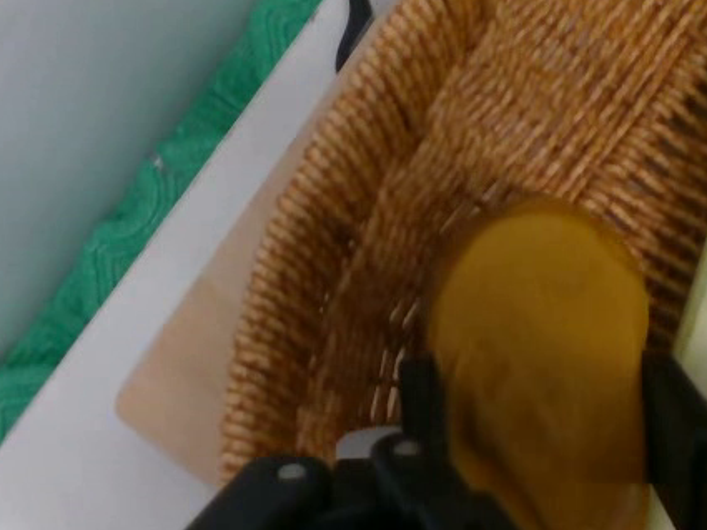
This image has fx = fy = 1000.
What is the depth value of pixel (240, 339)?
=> I'd estimate 19.6 centimeters.
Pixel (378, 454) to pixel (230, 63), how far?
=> I'd say 40.0 centimeters.
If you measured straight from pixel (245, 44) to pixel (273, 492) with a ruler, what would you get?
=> About 40.5 centimeters, straight-line.
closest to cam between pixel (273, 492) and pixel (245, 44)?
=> Pixel (273, 492).
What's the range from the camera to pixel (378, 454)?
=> The depth is 14.5 centimeters.
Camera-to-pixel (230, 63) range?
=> It's about 51.7 centimeters away.
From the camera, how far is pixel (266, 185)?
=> Around 27.6 centimeters.
